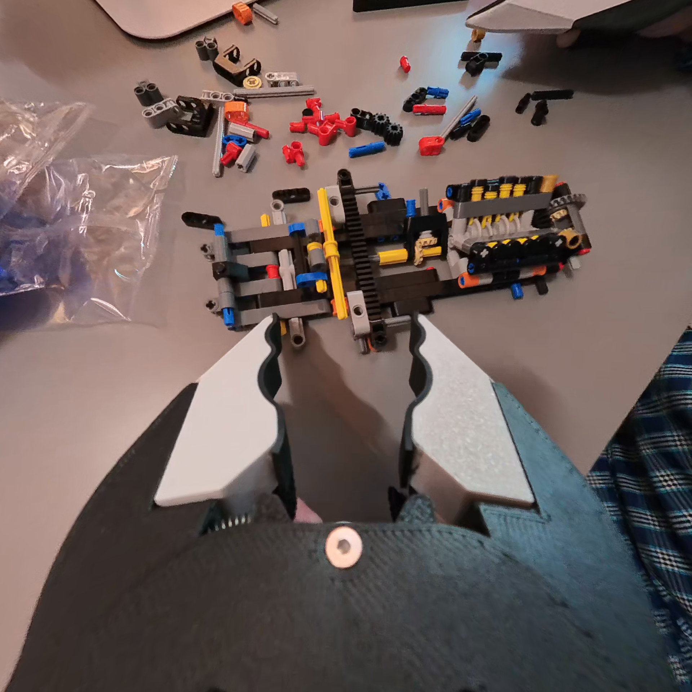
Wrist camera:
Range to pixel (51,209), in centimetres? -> 16.9 centimetres
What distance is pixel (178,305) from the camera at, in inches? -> 6.3 inches
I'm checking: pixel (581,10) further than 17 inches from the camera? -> nope
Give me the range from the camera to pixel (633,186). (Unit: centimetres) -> 19.8 centimetres
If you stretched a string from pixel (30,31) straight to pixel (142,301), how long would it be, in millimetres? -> 241 millimetres
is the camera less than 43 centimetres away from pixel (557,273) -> yep
